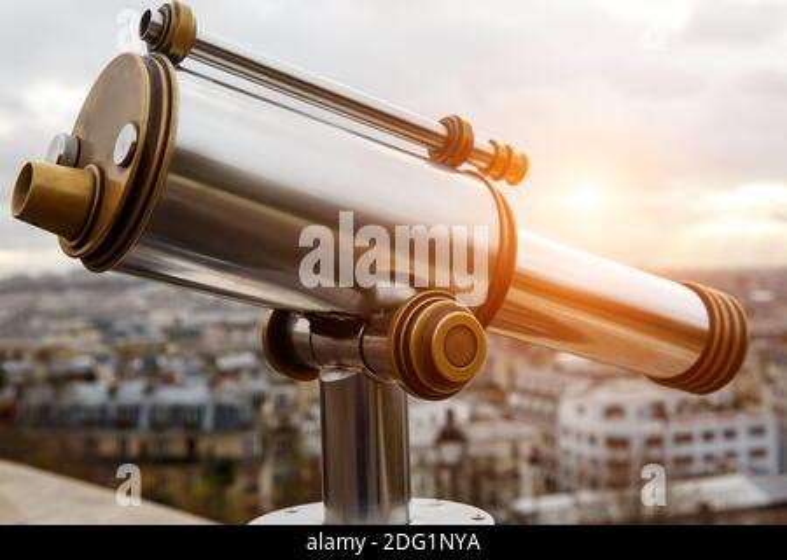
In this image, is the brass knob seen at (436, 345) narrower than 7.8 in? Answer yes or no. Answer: yes
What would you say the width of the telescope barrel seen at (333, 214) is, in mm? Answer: 229 mm
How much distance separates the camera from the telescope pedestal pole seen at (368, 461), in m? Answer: 1.198 m
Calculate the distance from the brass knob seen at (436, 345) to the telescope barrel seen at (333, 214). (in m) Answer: 0.144 m
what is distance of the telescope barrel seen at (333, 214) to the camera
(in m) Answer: 1.123 m
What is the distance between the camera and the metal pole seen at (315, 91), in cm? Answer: 121.8 cm
